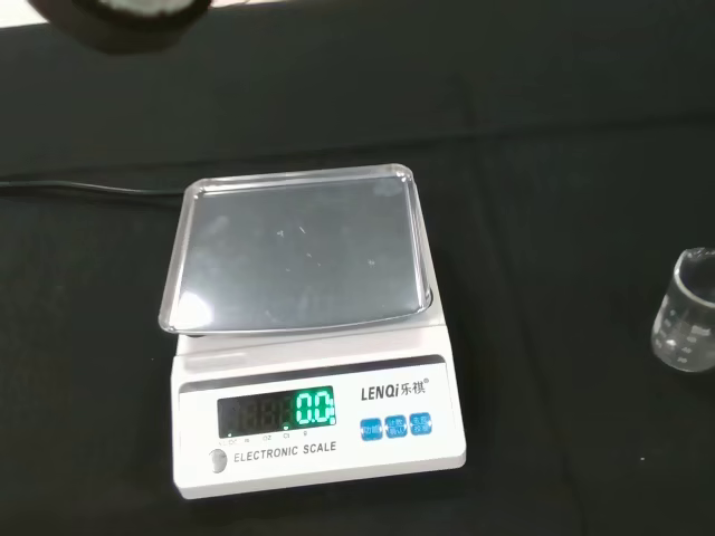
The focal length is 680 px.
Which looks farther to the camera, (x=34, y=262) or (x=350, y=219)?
(x=34, y=262)

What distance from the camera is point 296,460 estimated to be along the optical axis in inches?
17.04

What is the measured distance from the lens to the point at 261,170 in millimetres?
672

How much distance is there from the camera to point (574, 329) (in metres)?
0.52

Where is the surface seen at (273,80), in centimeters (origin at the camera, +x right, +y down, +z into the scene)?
(-10.0, -21.5, 77.9)

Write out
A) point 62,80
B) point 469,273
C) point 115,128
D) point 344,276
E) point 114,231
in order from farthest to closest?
point 62,80 → point 115,128 → point 114,231 → point 469,273 → point 344,276

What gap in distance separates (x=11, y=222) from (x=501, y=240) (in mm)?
445

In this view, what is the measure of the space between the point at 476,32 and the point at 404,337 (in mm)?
513

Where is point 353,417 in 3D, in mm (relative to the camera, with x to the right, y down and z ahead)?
(-5, 96, 440)

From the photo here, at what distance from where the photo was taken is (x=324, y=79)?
0.78m

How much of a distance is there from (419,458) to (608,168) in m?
0.37

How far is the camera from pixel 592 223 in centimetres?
60.1

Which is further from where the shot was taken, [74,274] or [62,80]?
[62,80]

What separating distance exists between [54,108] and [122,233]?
234 millimetres

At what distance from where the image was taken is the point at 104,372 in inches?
20.37

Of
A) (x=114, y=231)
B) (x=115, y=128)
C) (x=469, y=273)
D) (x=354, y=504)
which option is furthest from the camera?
(x=115, y=128)

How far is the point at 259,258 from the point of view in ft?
1.62

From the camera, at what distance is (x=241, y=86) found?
774 mm

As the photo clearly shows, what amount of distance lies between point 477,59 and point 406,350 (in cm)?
46.2

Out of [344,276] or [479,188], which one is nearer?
[344,276]

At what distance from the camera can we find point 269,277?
482 millimetres

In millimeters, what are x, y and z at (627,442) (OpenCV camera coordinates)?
(178, 116, 459)

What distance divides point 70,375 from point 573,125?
522 mm
